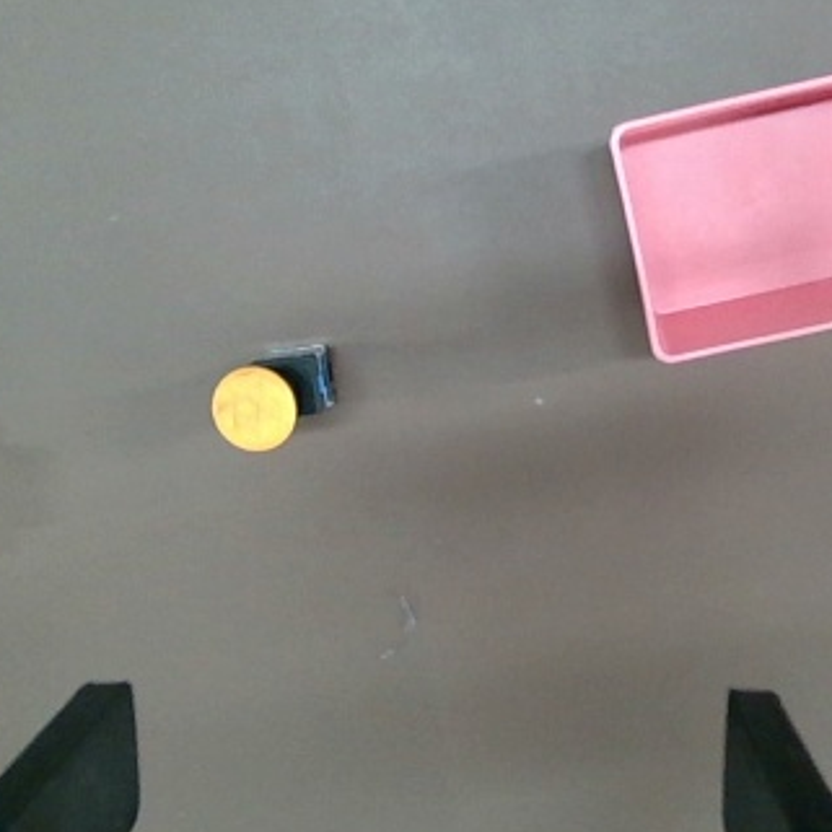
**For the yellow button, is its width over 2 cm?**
Yes

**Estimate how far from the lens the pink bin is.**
Around 50.8 cm

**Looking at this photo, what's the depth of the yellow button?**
Around 44.5 cm

